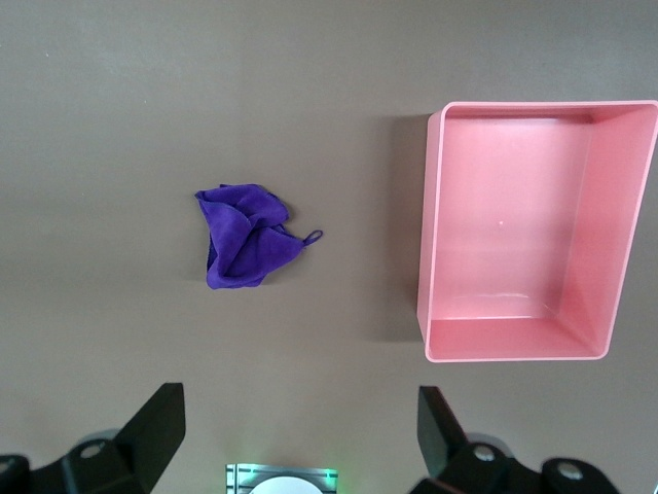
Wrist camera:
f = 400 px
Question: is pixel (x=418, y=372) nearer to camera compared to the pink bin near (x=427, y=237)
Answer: No.

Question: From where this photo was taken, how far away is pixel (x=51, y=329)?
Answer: The camera is separated from pixel (x=51, y=329) by 61.2 centimetres.

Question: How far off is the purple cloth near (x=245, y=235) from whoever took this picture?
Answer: The purple cloth near (x=245, y=235) lies at roughly 50.6 centimetres from the camera.

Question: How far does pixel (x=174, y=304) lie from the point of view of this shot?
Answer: From where the picture was taken, pixel (x=174, y=304) is about 60.1 centimetres away.

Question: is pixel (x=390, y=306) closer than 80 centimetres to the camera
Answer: Yes.

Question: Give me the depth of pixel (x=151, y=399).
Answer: Pixel (x=151, y=399) lies at roughly 13.3 centimetres from the camera.

